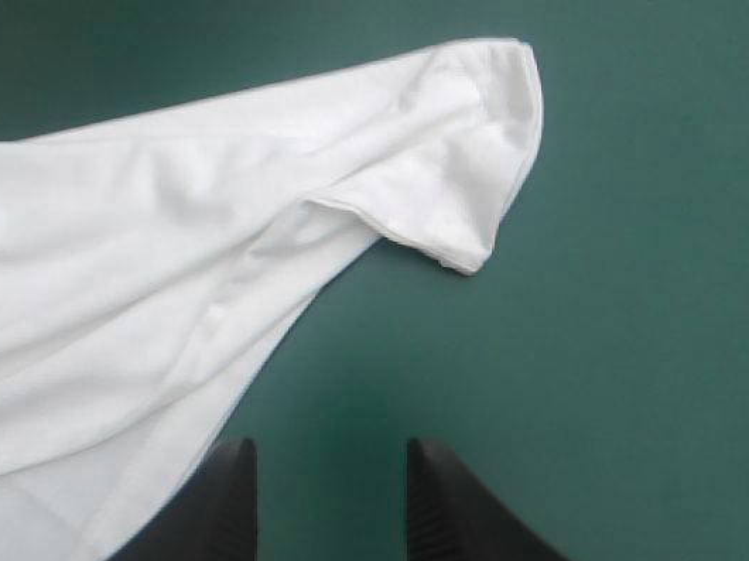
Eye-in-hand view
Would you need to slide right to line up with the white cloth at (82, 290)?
Nope
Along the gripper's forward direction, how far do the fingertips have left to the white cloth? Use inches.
About 6.8 inches
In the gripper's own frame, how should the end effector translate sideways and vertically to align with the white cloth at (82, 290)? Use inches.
3.9 inches left, 1.0 inches down
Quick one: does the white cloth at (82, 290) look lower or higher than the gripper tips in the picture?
Higher
